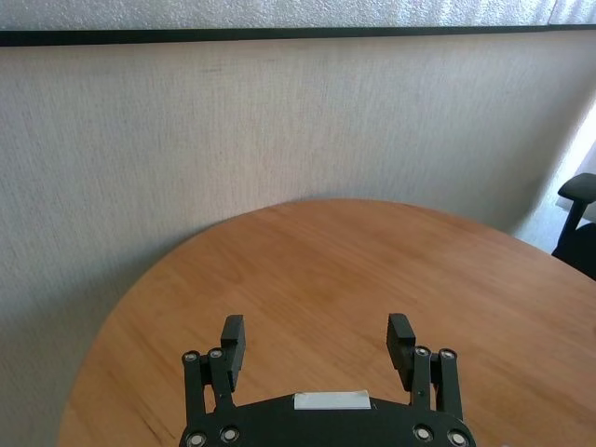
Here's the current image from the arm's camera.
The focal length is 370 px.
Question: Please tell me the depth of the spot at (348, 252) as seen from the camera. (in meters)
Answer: 0.480m

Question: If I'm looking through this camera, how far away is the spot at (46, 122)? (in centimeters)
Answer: 35.1cm

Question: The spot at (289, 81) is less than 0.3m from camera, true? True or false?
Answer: false

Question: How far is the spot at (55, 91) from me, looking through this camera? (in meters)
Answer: 0.343m

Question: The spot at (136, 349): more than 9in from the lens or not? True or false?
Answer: true

